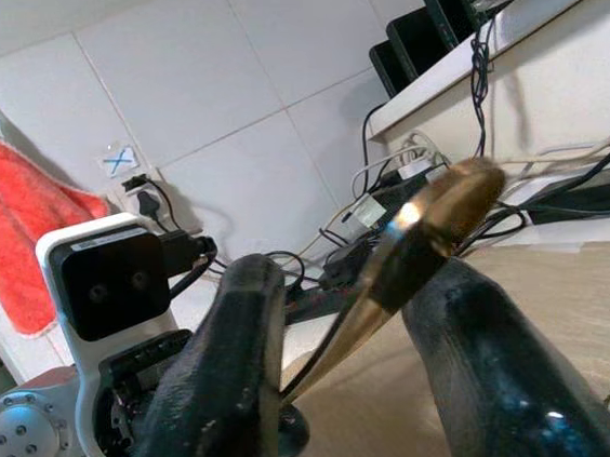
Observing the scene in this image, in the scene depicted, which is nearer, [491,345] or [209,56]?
[491,345]

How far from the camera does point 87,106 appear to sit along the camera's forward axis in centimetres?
83.4

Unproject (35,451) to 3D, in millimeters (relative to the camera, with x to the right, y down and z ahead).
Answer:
(-152, 126, 246)

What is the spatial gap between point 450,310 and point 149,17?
955 mm

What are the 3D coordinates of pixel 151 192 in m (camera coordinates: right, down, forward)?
(-0.292, -0.069, 0.830)

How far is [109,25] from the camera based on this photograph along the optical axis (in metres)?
0.85

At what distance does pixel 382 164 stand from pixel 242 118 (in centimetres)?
30.2

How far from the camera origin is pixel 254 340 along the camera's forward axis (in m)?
0.07

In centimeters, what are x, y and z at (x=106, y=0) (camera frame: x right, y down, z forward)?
(-38.6, -44.4, 84.8)

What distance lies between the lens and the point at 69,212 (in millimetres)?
773

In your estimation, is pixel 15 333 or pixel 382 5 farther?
pixel 382 5

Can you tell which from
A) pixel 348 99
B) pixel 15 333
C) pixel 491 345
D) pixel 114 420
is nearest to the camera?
pixel 491 345

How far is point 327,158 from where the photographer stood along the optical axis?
35.91 inches

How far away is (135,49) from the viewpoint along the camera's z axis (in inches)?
33.58

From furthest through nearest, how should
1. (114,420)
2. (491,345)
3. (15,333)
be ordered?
(15,333) → (114,420) → (491,345)

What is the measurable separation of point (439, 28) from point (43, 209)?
2.380 ft

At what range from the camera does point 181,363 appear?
65mm

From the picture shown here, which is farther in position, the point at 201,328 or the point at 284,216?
the point at 284,216

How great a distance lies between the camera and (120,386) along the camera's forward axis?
0.580 feet

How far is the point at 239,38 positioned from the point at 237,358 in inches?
36.45

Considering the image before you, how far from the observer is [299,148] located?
2.953 ft

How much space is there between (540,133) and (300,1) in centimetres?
58.4

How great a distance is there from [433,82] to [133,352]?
617mm
